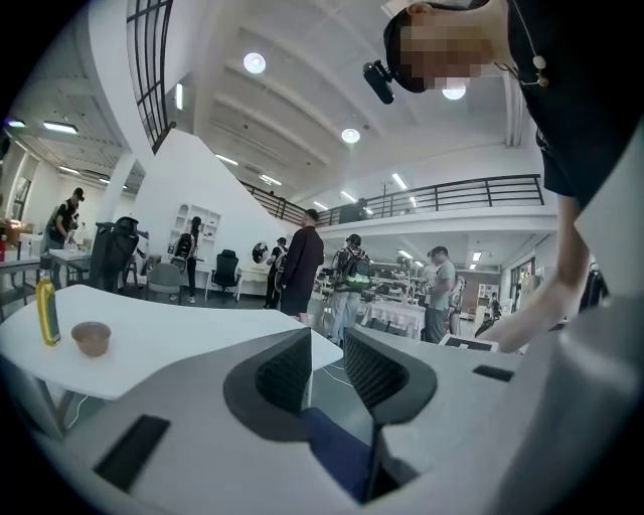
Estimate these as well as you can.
Operator: how far away is pixel (216, 137) from the camera in this shot
Give it in metres.
Robot: about 3.81 m
Operator: Let me know the depth of pixel (251, 197). Give it in metres.
Robot: about 3.39 m
Operator: Depth reading at pixel (185, 203) (metres)?
Robot: about 2.33 m
Operator: What's the distance to pixel (226, 133) from the camera position (metres)?
Robot: about 3.80 m
Operator: Which sits in front relative to the camera, pixel (411, 283) or pixel (269, 201)?
Robot: pixel (411, 283)
Operator: Give me the range from the camera to pixel (213, 166). Give it in metres.
Robot: about 2.65 m
